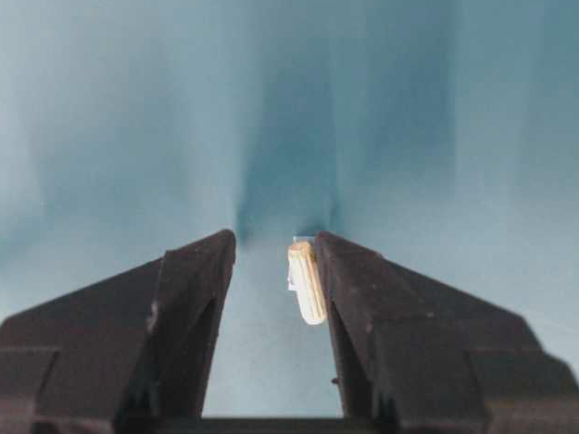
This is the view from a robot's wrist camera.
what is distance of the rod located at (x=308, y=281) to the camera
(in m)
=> It's roughly 0.182 metres from the lens.
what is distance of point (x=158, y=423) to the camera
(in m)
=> It's roughly 0.085 metres from the lens.
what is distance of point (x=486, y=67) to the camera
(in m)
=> It's roughly 0.163 metres from the lens.
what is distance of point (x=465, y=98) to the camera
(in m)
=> It's roughly 0.166 metres from the lens.
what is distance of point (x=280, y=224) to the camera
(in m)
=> It's roughly 0.183 metres from the lens.
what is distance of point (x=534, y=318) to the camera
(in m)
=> It's roughly 0.189 metres from the lens.
